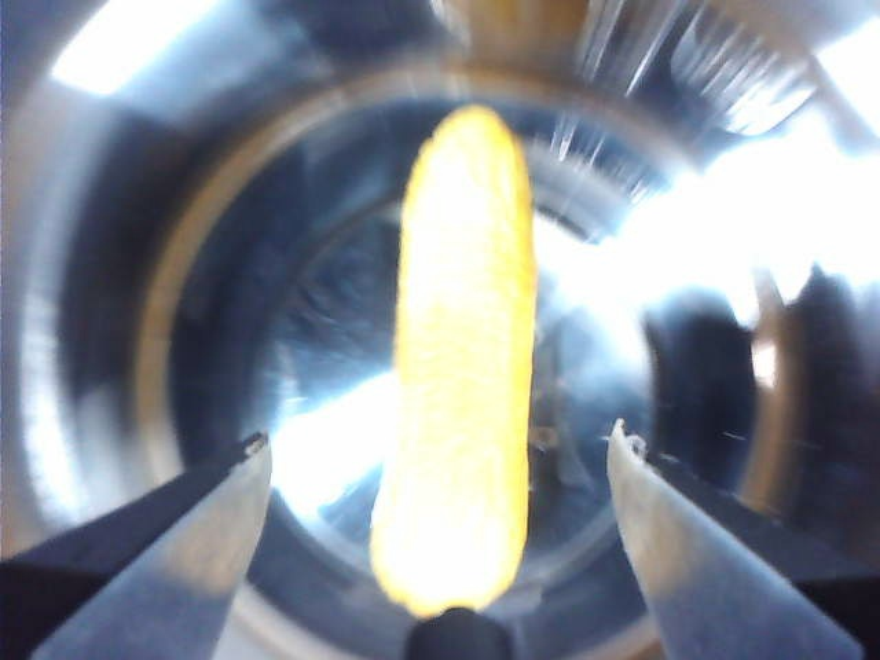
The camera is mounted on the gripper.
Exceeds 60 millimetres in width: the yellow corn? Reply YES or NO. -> NO.
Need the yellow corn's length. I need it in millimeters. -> 138 millimetres.
